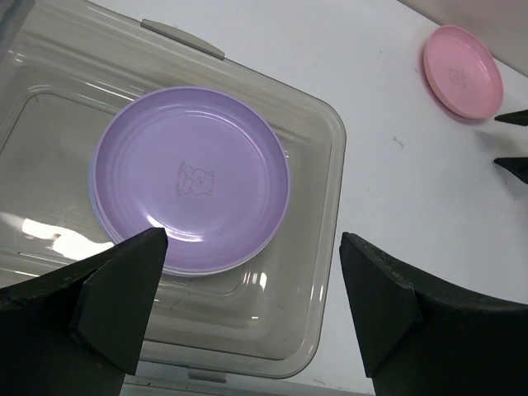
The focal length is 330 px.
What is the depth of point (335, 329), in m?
0.423
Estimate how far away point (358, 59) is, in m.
0.552
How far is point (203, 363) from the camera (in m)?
0.274
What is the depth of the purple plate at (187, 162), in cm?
33.2
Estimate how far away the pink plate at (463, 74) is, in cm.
66.0
